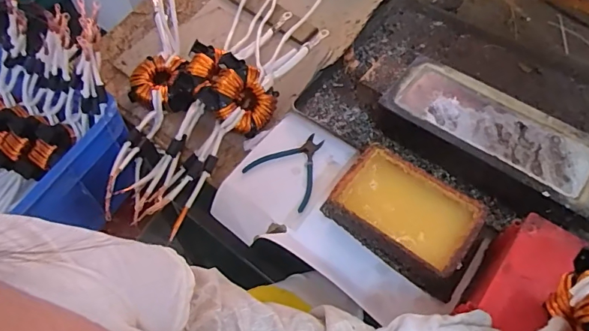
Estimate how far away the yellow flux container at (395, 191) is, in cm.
67.4
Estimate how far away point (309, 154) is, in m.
0.761
